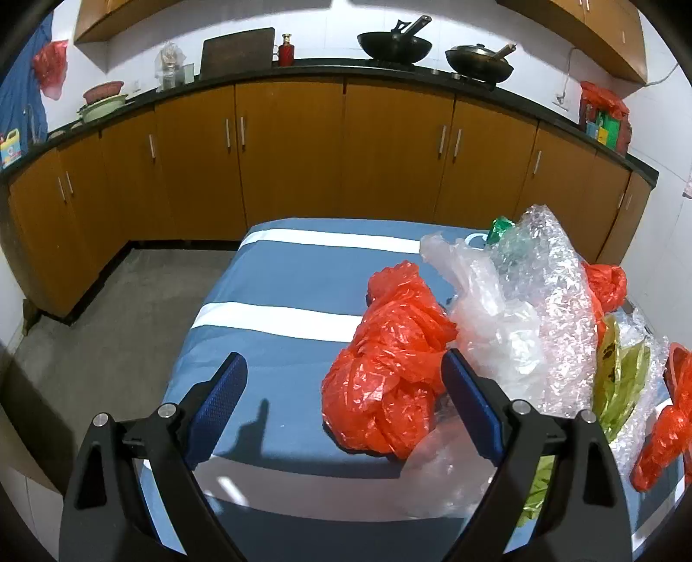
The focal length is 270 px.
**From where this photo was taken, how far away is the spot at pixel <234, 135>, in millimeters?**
Close to 796 millimeters.

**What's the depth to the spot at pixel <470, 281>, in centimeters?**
Approximately 13.3 centimeters.

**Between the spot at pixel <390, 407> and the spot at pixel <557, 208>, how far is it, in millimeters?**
About 1337 millimeters apart.

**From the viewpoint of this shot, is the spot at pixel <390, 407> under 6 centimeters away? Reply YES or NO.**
NO

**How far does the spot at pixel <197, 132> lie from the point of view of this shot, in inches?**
About 30.3 inches.

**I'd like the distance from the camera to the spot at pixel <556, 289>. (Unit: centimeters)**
12.3 centimeters or so.

